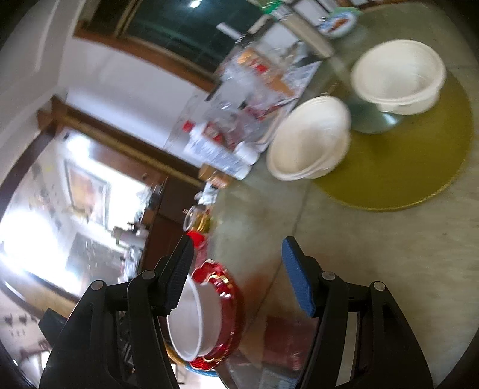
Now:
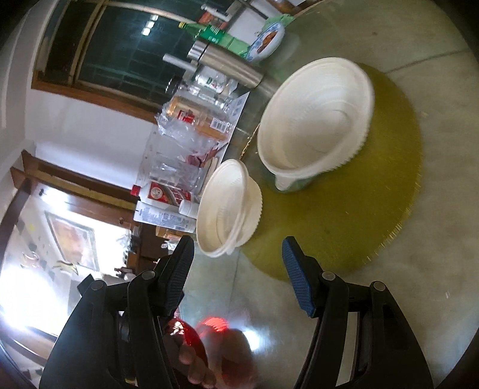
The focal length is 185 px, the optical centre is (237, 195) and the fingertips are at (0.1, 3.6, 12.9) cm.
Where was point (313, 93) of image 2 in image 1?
[393, 64]
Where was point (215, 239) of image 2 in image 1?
[294, 165]
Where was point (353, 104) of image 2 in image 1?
[424, 78]
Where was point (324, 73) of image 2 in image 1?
[404, 50]
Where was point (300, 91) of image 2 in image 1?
[383, 58]
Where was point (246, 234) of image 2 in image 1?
[327, 167]
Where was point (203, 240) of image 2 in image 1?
[279, 164]
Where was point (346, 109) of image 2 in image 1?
[419, 80]
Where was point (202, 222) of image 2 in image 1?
[279, 149]
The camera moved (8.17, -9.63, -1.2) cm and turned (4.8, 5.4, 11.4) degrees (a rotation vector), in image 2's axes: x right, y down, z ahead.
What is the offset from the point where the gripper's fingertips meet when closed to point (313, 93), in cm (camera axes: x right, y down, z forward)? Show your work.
Same point in image 1: (393, 64)
Lens distortion: too large to triangulate
Depth by eye ≈ 19.2 cm
Right of the camera ≈ 9.6 cm
Down from the camera ≈ -12.8 cm
From the fingertips = (right, down, depth) - fingertips = (9.6, -12.8, 19.2) - (0.1, 3.6, 12.9) = (9.5, -16.4, 6.3) cm
Is that point where the fingertips would close? no
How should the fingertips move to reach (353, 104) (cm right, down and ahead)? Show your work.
Same point in image 1: (424, 78)
Lens distortion: too large to triangulate
Depth by eye ≈ 15.2 cm
Right of the camera ≈ 12.5 cm
Down from the camera ≈ -9.8 cm
From the fingertips = (right, down, depth) - fingertips = (12.5, -9.8, 15.2) - (0.1, 3.6, 12.9) = (12.4, -13.4, 2.3) cm
Is that point where the fingertips would close? no
